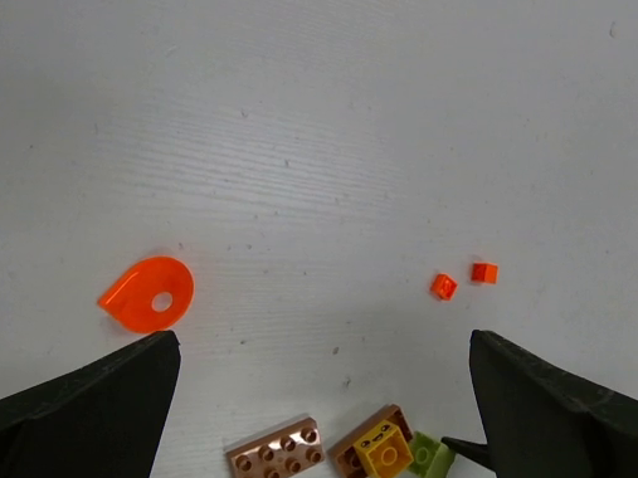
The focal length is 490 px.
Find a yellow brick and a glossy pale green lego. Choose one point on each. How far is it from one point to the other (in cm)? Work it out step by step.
Yellow brick: pixel (381, 449), depth ≈ 34.9 cm
Glossy pale green lego: pixel (432, 463), depth ≈ 36.9 cm
Offset in the image plane ≈ 4.3 cm
Depth offset = 36.9 − 34.9 = 2.0 cm
Straight-line distance = √(offset in the image plane² + depth offset²) = √(4.3² + 2.0²) = 4.7 cm
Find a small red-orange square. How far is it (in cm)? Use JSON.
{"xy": [443, 287], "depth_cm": 39.5}
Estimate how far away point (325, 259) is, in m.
0.35
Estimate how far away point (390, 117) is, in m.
0.37
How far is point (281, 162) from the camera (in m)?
0.33
